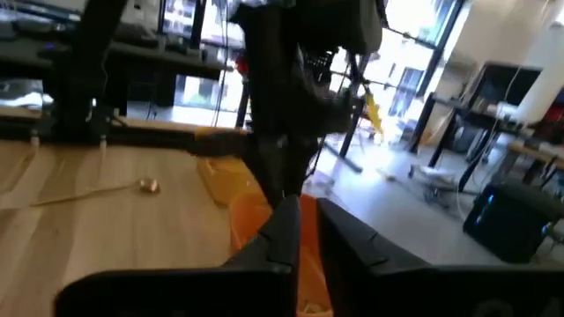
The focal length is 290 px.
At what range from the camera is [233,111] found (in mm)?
3544

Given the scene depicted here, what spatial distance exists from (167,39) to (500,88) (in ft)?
9.651

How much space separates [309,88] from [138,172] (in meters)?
0.422

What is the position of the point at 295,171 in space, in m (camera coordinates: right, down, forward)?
(0.008, 0.013, 0.292)

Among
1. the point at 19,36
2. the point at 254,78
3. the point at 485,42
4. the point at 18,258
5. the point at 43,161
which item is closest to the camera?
the point at 254,78

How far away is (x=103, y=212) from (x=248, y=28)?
0.347 meters

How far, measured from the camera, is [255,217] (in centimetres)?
42.2

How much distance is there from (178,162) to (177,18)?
2.914m

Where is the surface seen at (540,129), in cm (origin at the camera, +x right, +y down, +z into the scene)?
(249.9, -27.9, 278.0)

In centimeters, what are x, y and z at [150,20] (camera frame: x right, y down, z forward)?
(-129.1, -129.4, 265.3)

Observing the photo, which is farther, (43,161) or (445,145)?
(445,145)

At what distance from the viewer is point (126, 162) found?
55.6 cm

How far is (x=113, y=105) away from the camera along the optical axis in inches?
38.00

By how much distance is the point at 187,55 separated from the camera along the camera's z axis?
1023 mm

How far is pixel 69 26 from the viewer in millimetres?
1064

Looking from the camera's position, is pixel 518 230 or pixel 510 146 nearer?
pixel 518 230

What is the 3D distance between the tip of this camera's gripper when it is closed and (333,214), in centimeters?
2.3

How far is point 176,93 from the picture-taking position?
11.286ft

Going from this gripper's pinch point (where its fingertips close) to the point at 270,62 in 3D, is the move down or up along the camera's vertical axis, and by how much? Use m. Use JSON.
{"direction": "up", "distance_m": 0.104}

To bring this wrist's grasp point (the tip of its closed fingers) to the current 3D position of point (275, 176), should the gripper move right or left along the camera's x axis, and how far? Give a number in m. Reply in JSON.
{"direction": "left", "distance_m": 0.022}

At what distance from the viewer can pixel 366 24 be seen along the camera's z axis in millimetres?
223

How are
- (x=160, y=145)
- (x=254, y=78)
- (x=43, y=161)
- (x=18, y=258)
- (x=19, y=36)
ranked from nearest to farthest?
1. (x=254, y=78)
2. (x=18, y=258)
3. (x=43, y=161)
4. (x=160, y=145)
5. (x=19, y=36)

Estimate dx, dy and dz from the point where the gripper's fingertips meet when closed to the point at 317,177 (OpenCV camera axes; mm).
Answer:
(294, 175, 2763)

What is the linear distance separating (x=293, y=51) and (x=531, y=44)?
5.995m

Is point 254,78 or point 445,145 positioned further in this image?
point 445,145

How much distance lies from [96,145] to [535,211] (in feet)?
9.128

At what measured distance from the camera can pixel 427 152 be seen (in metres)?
4.695
